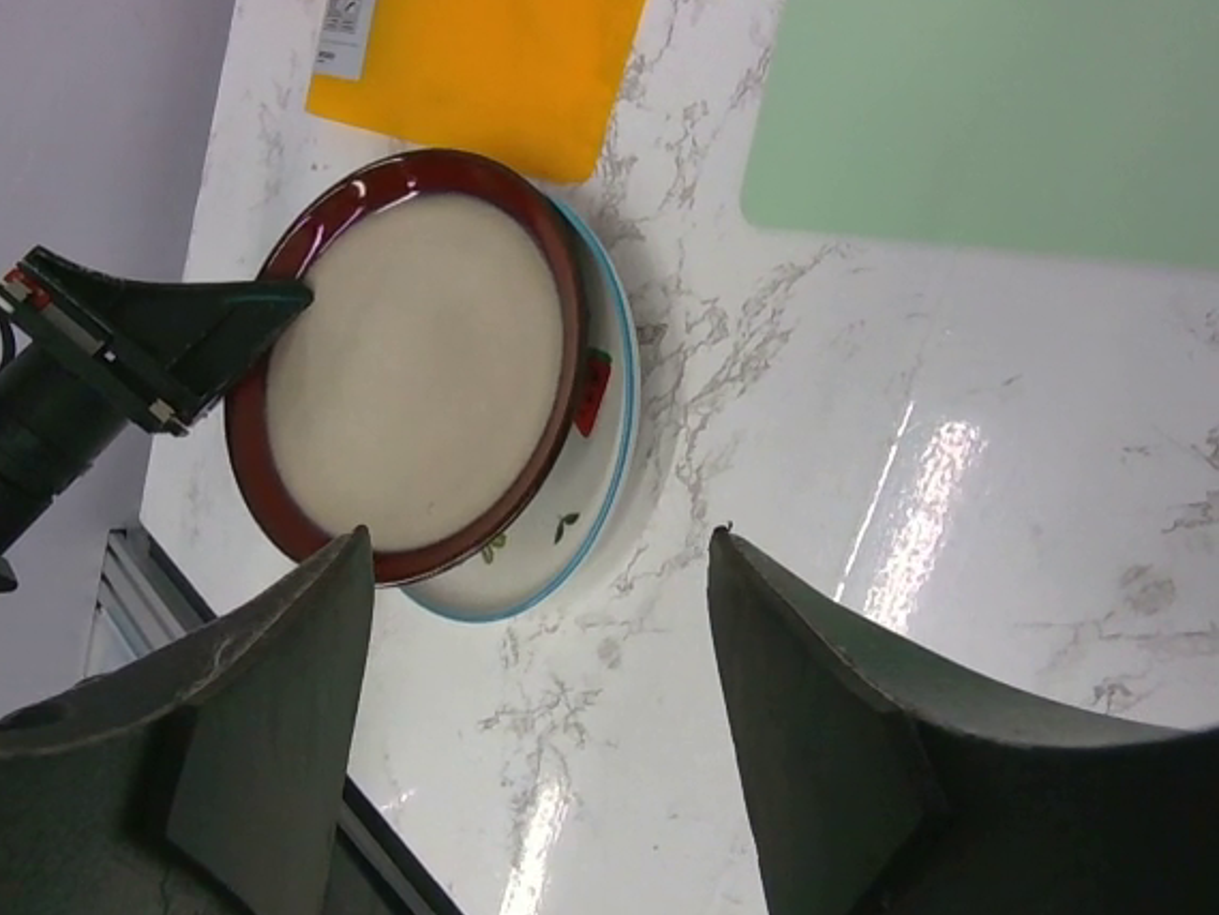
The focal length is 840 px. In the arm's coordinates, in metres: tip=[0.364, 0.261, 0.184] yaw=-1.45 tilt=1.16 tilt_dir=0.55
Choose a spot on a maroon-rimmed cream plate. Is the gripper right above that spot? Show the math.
Maroon-rimmed cream plate: at (416, 371)
Spot straight below the gripper: (901, 543)
Error right in the image ≈ -0.202 m
Error up in the image ≈ 0.080 m
Image right, in the arm's axes = (cos(yaw), sin(yaw)) = (cos(-1.45), sin(-1.45)) = (0.121, -0.993)
Image up, in the arm's axes = (-sin(yaw), cos(yaw)) = (0.993, 0.121)
Move = error right × image right + error up × image up = -0.202 × (0.121, -0.993) + 0.080 × (0.993, 0.121) = (0.055, 0.210) m
Goal = tip + move = (0.364, 0.261) + (0.055, 0.210) = (0.419, 0.471) m
Length of the move = √(0.055² + 0.210²) = 0.217 m
Lined up (within 0.02 m)? 0.217 ≥ 0.02, so no
